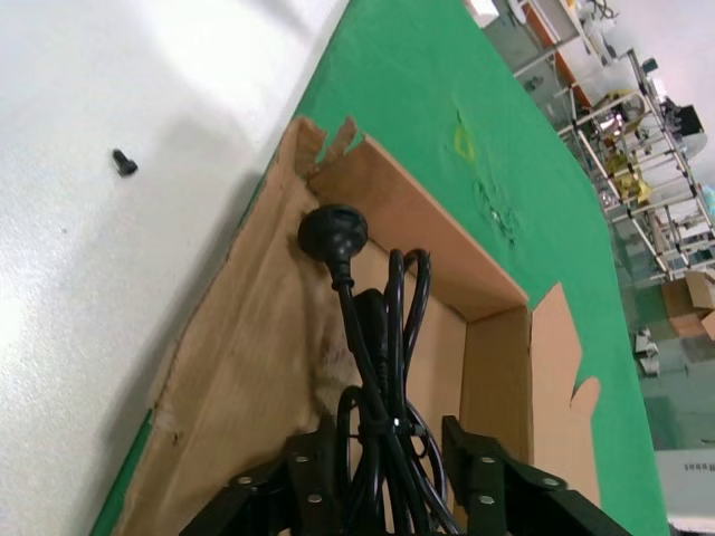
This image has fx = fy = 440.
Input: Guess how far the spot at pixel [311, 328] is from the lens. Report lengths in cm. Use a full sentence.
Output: From the lens, the spot at pixel [311, 328] is about 23.5 centimetres away.
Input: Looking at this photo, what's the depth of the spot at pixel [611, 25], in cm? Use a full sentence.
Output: Measured from the camera, the spot at pixel [611, 25] is 253.4 centimetres away.
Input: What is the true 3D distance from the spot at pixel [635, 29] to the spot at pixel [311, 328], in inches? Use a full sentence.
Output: The spot at pixel [635, 29] and the spot at pixel [311, 328] sit about 192.1 inches from each other.
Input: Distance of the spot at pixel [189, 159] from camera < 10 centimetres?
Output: No.
